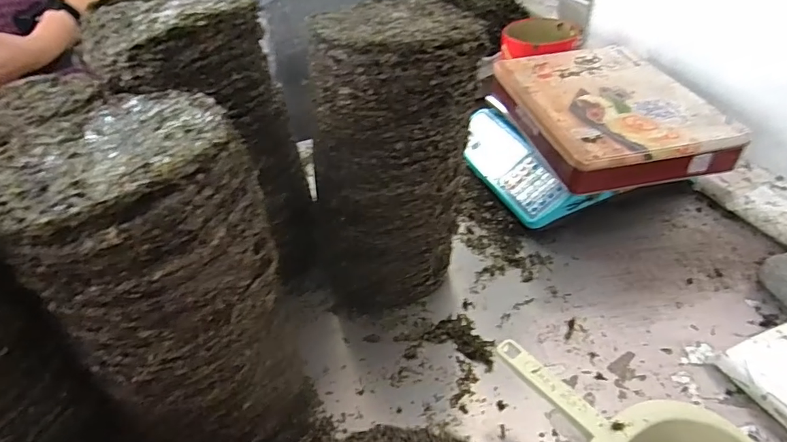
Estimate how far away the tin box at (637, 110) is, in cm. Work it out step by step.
Opposite edges: (494, 67), (749, 141)
Real size ≈ 47.1 cm
Apparent size = sqrt((749 - 494)^2 + (141 - 67)^2) = 266 px
Focal length ≈ 480 px
Distance = focal length * real size / apparent size = 480 * 47.1 / 266 = 85.0 cm
